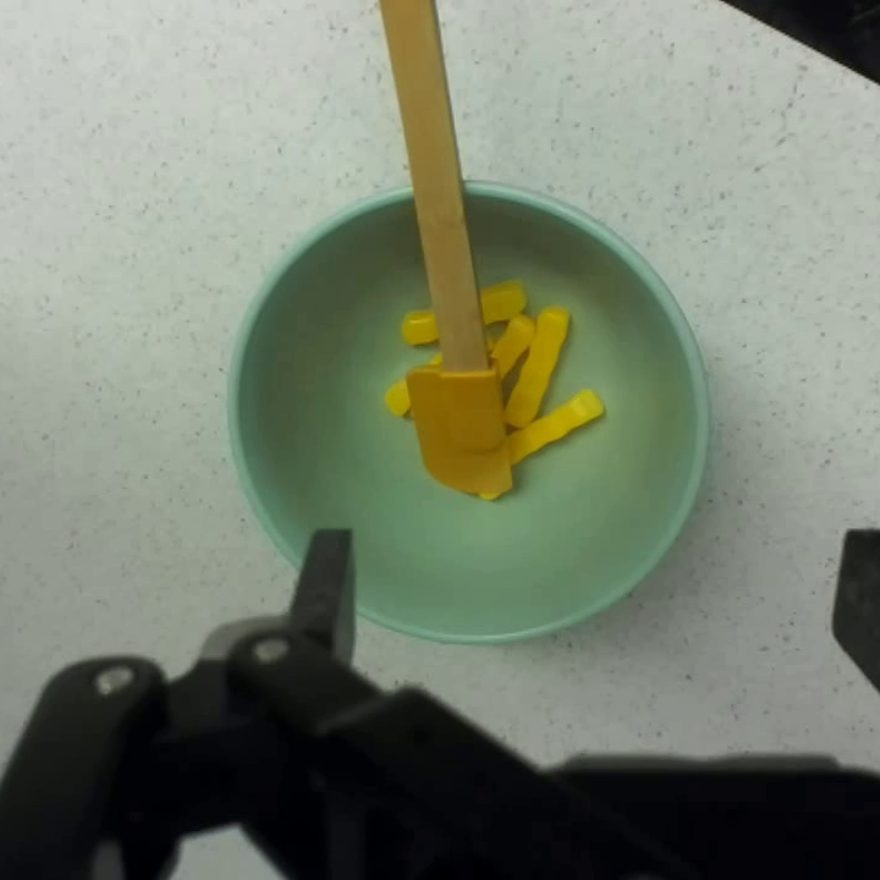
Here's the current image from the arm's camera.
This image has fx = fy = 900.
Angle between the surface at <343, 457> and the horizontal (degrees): 60
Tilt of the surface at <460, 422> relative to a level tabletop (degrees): 28
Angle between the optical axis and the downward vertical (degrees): 20
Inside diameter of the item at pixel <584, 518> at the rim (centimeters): 15.8
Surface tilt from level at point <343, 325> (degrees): 58
